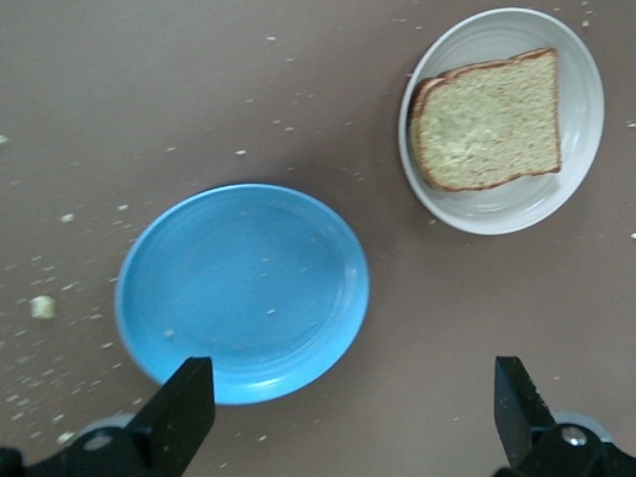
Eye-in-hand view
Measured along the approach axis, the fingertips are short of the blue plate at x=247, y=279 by 23.5 centimetres.
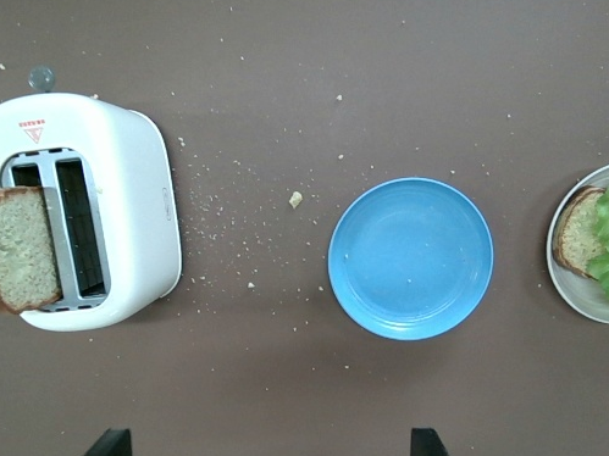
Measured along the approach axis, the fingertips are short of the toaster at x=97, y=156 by 26.8 centimetres.
